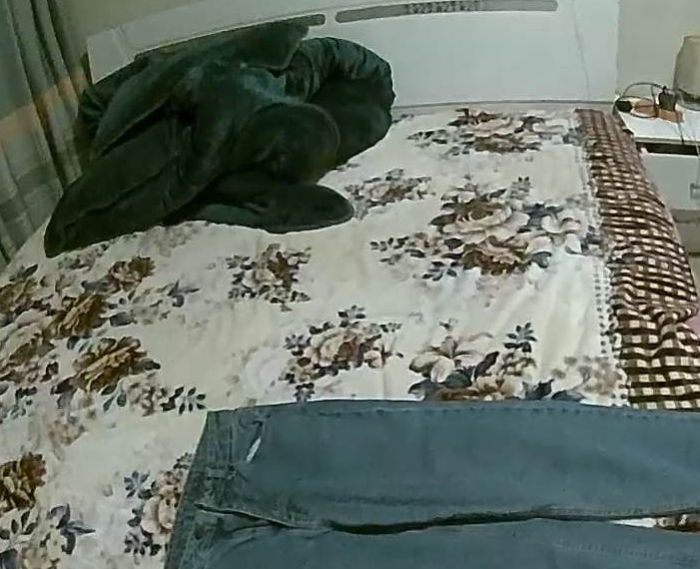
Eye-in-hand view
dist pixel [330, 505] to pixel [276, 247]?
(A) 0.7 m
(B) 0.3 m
A
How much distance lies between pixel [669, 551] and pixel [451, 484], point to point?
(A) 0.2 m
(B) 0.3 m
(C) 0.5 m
B
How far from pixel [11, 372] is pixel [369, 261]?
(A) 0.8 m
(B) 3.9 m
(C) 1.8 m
A
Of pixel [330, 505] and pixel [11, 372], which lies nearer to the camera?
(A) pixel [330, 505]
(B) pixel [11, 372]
A
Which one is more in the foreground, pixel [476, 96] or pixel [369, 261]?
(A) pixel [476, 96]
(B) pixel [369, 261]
B
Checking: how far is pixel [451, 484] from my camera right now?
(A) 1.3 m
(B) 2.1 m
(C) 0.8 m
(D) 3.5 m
C
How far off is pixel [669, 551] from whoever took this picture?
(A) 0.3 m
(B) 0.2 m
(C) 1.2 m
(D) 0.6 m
D
